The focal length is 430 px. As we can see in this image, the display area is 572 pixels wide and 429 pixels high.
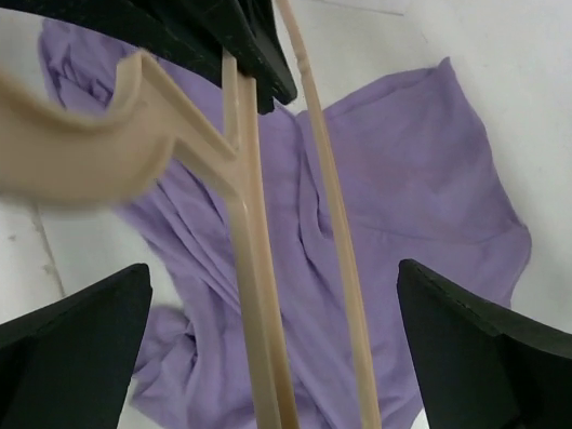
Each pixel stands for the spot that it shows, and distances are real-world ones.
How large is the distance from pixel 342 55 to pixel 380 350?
0.289 m

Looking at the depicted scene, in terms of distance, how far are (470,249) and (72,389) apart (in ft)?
1.095

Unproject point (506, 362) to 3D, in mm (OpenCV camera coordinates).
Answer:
(39, 26, 74)

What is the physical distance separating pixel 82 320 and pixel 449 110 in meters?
0.383

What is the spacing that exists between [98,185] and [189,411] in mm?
314

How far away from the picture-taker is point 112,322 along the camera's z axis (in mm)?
117

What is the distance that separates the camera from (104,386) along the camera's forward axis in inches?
4.38

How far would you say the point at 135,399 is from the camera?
36.5cm

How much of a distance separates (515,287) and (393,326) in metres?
0.124

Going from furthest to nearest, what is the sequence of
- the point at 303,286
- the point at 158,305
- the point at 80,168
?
the point at 158,305
the point at 303,286
the point at 80,168

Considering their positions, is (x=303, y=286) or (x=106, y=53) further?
(x=106, y=53)

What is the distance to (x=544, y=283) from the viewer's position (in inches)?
15.12

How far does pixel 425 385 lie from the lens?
0.119m

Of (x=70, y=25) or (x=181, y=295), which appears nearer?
(x=181, y=295)

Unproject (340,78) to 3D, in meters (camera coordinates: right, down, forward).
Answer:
(0.055, -0.138, 0.431)

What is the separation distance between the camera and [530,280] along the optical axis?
15.16 inches

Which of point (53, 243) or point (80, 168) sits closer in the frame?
point (80, 168)

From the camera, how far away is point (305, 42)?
440mm

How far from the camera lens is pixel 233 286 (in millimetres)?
362

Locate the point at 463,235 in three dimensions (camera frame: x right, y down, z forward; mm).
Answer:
(152, 18, 365)

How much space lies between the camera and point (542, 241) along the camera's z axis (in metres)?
0.392

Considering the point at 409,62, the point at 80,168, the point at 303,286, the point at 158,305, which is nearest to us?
the point at 80,168

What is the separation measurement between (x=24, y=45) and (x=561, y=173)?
1.832ft
